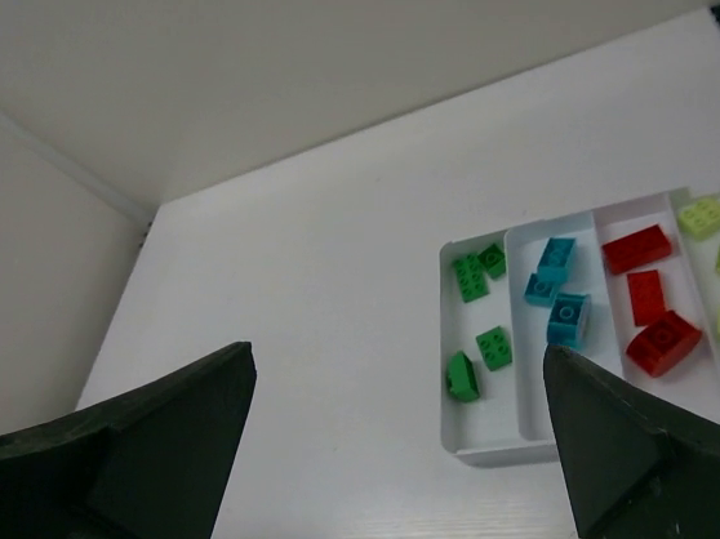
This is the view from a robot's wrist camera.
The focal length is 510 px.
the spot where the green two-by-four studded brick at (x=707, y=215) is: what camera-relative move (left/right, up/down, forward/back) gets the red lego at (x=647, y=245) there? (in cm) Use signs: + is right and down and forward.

+6.3, -3.1, -0.6

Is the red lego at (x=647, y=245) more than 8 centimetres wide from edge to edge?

no

